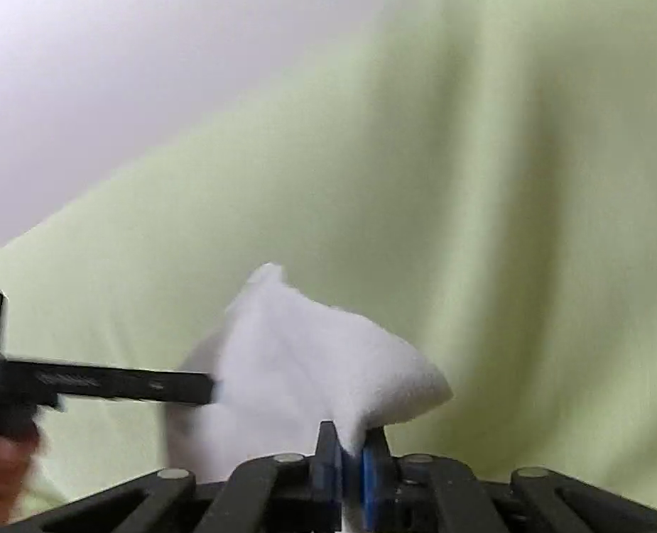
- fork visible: No
